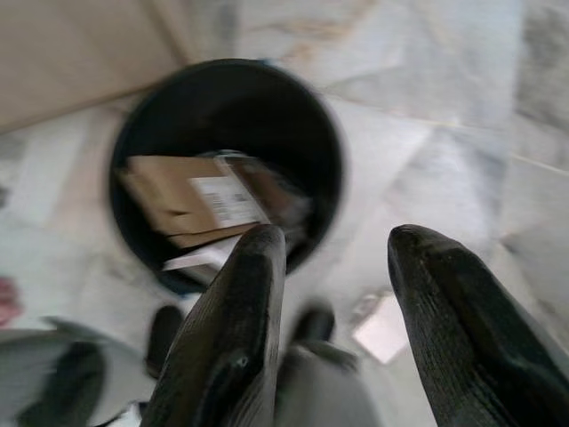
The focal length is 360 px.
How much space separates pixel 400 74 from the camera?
68.1 cm

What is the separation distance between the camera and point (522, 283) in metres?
0.64

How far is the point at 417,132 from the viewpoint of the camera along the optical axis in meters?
0.67

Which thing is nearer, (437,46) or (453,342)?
(453,342)

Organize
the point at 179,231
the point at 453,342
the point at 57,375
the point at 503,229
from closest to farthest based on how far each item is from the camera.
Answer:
1. the point at 453,342
2. the point at 57,375
3. the point at 179,231
4. the point at 503,229

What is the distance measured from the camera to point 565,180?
648 millimetres

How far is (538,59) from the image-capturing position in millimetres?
673

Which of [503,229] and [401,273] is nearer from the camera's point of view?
[401,273]

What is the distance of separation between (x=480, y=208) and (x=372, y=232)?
0.20m

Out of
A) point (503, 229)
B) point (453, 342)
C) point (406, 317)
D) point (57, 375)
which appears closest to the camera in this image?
point (453, 342)

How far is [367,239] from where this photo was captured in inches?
25.53

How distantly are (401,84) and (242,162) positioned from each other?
36.2 centimetres

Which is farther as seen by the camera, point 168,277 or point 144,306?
point 144,306

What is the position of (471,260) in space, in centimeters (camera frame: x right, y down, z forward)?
(3.8, 1.0, 7.2)

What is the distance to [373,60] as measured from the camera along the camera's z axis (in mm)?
685

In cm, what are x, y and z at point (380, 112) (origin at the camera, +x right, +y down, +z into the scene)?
(18.1, -18.1, 67.5)

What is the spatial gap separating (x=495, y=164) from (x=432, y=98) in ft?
0.55

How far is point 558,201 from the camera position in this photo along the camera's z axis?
0.65 metres

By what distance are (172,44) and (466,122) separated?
0.57 meters

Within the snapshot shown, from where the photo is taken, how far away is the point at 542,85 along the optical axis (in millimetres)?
667

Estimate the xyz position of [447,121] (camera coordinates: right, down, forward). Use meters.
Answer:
(0.306, -0.163, 0.669)

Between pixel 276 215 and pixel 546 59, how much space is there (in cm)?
60.2

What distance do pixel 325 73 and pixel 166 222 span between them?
0.46m
